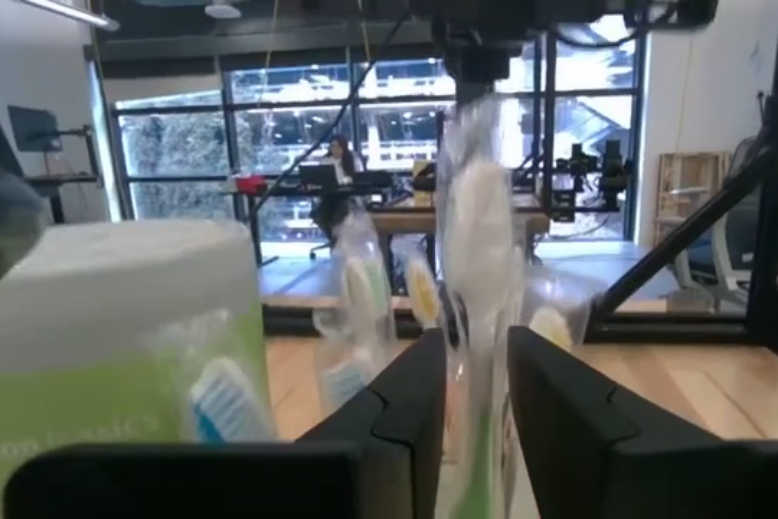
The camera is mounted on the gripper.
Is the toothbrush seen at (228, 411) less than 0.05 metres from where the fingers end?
no

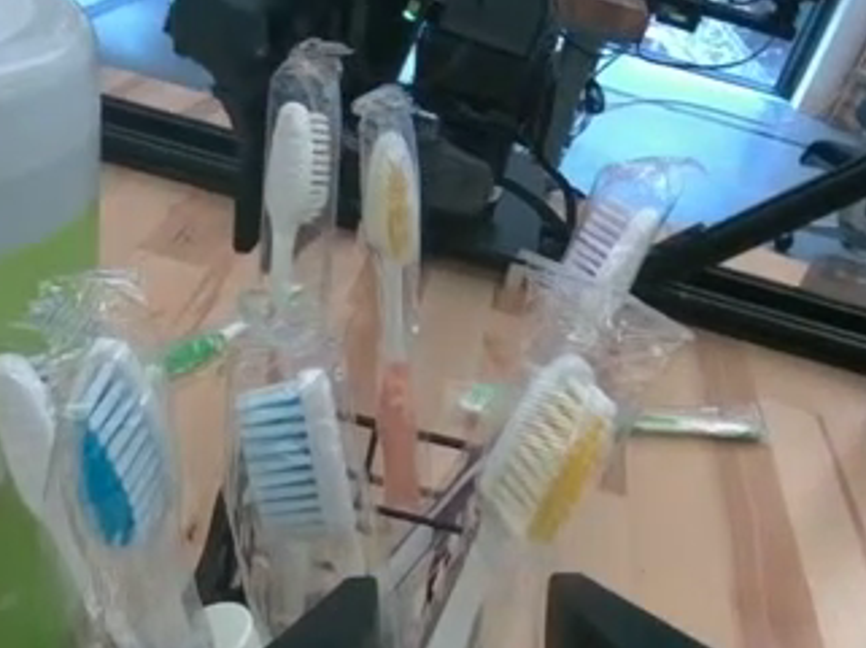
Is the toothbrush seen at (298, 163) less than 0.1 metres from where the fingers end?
no

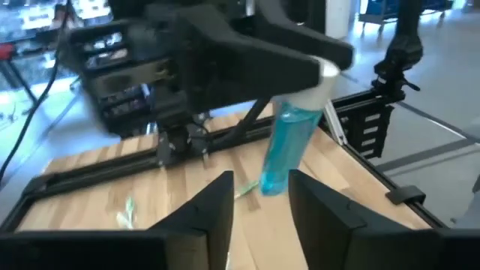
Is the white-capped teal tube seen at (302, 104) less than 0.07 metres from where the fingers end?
yes

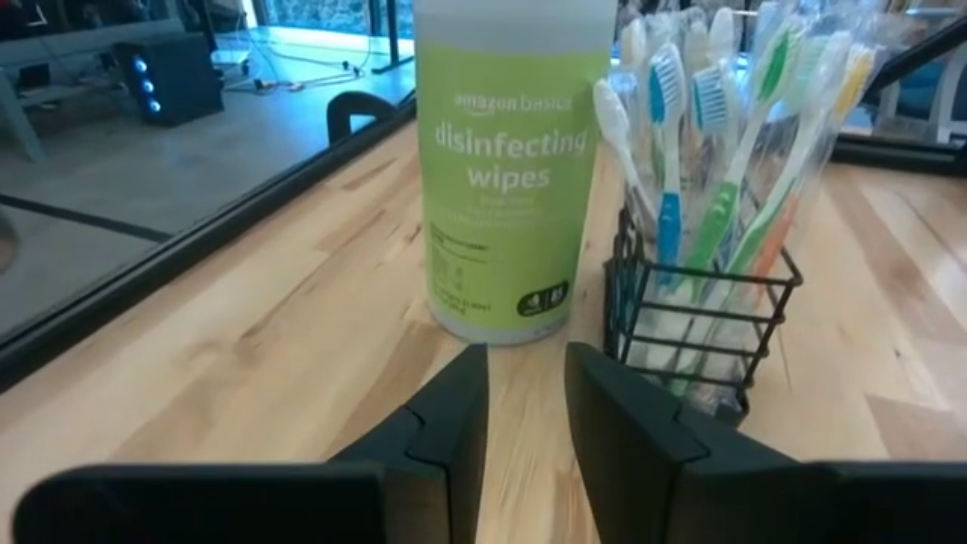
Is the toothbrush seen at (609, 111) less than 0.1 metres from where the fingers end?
no

